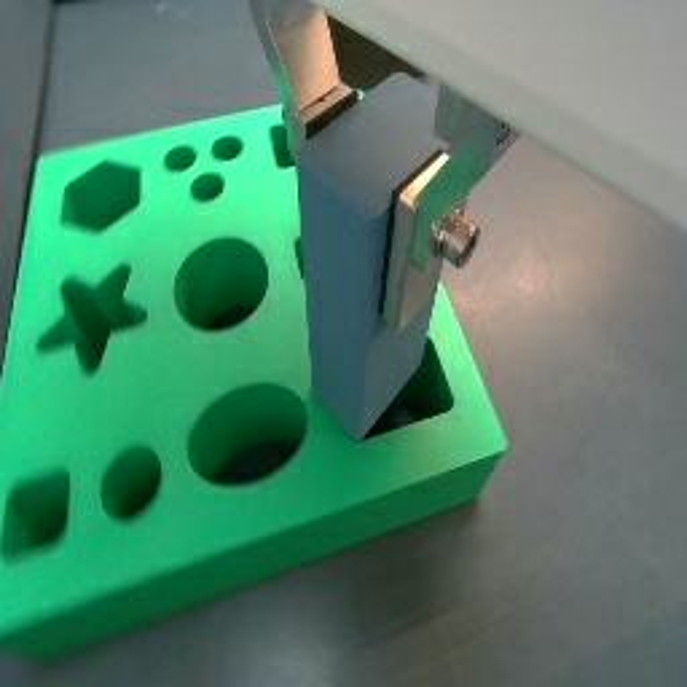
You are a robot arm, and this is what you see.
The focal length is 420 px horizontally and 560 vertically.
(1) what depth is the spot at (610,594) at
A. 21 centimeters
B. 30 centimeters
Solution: A. 21 centimeters
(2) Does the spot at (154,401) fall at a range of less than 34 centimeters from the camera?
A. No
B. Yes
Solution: B. Yes
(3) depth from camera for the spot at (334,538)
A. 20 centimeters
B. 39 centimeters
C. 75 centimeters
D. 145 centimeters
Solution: A. 20 centimeters
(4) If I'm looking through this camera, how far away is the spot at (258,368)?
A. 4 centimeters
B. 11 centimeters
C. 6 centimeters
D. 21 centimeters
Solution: D. 21 centimeters
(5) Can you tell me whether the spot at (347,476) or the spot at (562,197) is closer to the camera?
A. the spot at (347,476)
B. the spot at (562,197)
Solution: A. the spot at (347,476)
